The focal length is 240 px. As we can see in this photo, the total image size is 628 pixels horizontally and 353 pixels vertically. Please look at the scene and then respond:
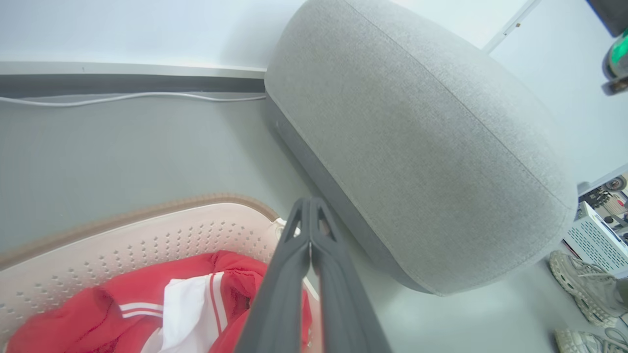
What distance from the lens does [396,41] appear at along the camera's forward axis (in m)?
0.34

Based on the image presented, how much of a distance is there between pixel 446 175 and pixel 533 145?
9.7cm

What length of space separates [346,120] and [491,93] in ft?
0.62

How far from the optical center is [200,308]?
277 mm

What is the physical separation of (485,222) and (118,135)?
1.942 ft

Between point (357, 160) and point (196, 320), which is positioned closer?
point (196, 320)

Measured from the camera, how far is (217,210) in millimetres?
278

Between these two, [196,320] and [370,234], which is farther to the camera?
[370,234]

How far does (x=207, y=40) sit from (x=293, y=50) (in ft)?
0.75

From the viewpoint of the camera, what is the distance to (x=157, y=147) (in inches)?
17.52

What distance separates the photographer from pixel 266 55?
0.62m

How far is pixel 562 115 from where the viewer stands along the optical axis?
0.99 meters

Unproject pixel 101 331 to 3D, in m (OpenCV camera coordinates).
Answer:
(-0.225, 0.153, 0.238)

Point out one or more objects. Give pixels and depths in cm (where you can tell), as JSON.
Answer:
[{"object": "white cable", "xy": [122, 97]}, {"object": "grey sofa seat", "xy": [422, 146], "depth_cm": 31.9}, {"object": "clothing", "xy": [146, 299], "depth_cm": 26.2}, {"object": "white perforated box", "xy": [596, 240]}]

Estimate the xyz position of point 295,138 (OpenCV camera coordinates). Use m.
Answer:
(-0.037, -0.092, 0.457)

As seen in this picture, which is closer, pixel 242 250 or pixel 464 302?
pixel 242 250

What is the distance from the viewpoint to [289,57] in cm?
42.5

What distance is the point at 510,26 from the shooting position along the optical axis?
41.17 inches
